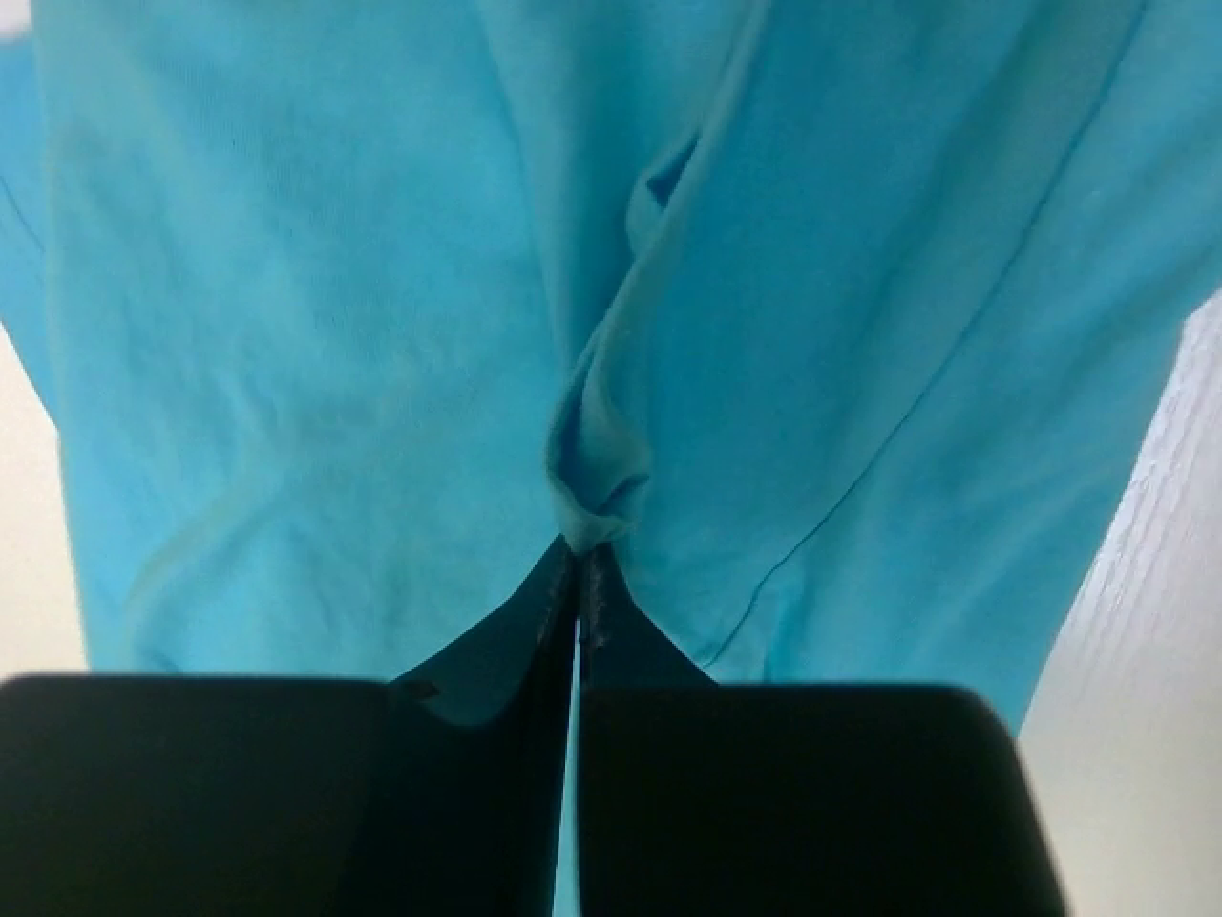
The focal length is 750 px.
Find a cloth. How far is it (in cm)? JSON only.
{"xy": [791, 300], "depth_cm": 14.6}
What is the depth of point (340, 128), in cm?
14.6
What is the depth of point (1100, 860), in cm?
17.5
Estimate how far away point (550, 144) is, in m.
0.139
